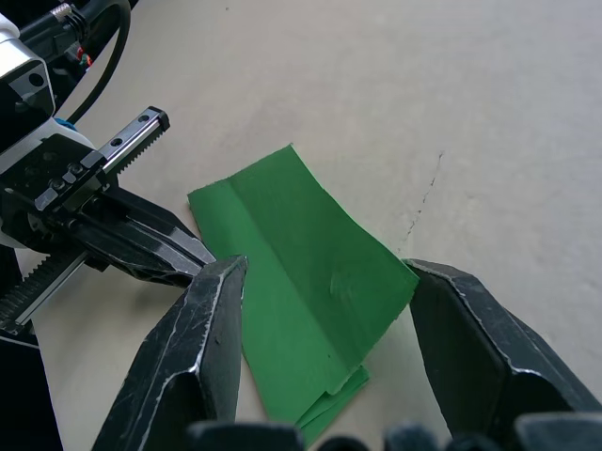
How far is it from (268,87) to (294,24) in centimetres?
5.4

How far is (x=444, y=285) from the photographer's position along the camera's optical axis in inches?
3.09

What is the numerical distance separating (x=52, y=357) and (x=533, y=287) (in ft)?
0.85

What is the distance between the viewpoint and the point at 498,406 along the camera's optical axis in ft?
0.20

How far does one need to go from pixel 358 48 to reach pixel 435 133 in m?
0.08

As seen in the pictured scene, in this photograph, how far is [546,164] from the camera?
0.12 metres

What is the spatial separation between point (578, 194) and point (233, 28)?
0.28 m

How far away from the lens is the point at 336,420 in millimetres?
113

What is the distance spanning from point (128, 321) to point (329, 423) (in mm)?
136

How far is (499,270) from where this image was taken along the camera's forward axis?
0.356 feet

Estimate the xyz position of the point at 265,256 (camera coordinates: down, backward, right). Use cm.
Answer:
(1.3, -14.9, -1.4)

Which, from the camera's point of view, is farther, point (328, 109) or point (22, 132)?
point (328, 109)

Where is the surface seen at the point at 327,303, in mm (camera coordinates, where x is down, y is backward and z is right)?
(25, -118, 9)

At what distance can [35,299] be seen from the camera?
0.16m

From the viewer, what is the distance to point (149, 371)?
0.06 metres

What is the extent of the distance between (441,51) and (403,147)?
0.168 ft

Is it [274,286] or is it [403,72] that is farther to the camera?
[403,72]

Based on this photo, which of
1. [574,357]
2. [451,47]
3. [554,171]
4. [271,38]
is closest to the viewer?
[574,357]

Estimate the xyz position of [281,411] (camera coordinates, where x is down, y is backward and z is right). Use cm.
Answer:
(6.2, -12.3, -0.6)

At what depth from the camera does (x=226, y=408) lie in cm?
7.1

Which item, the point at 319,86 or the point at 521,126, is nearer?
the point at 521,126

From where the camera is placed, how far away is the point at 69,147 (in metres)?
0.17

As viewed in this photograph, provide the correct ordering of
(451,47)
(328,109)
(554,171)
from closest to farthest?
(554,171)
(451,47)
(328,109)
